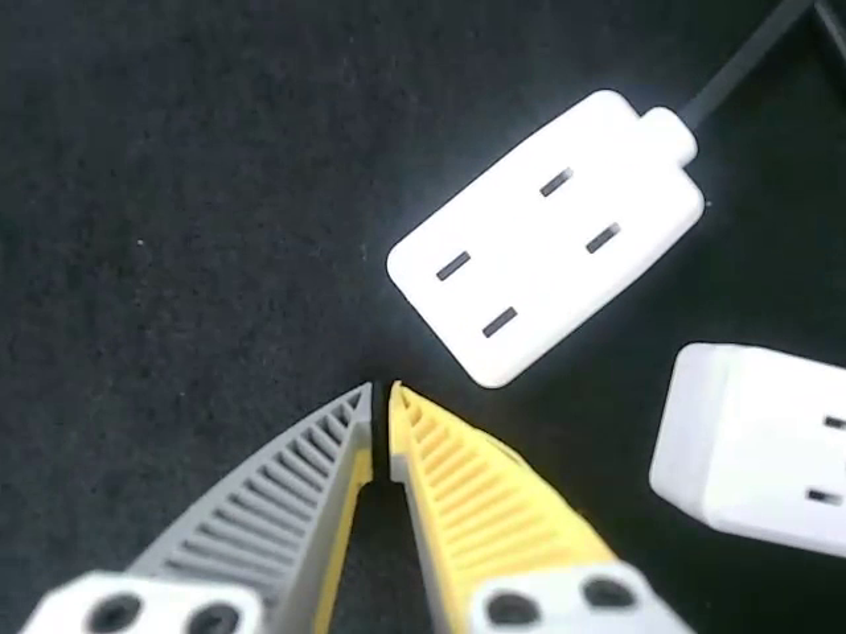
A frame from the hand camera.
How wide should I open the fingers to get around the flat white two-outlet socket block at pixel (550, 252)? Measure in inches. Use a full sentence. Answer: To grasp the flat white two-outlet socket block at pixel (550, 252), the gripper must open about 1.1 in.
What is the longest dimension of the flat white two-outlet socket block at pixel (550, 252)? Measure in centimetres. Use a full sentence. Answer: At its longest, the flat white two-outlet socket block at pixel (550, 252) measures roughly 5.5 cm.
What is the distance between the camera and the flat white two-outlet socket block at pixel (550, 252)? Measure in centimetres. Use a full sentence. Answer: The flat white two-outlet socket block at pixel (550, 252) is at a depth of 9.7 cm.
